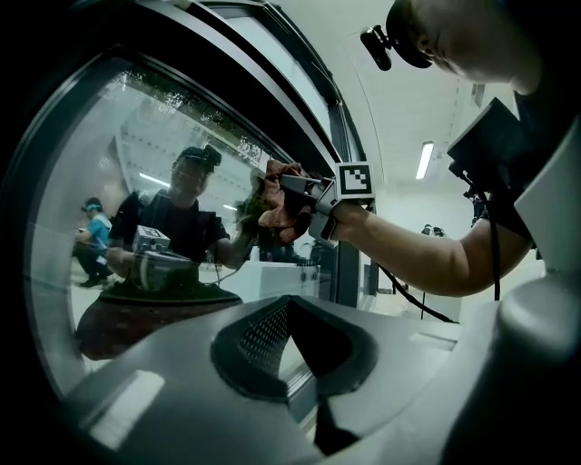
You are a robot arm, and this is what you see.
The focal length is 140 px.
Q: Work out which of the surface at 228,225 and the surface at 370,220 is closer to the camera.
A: the surface at 370,220
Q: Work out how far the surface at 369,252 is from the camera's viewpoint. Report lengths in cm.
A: 23.2 cm
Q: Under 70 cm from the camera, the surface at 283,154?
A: yep
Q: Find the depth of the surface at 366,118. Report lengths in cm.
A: 153.4 cm
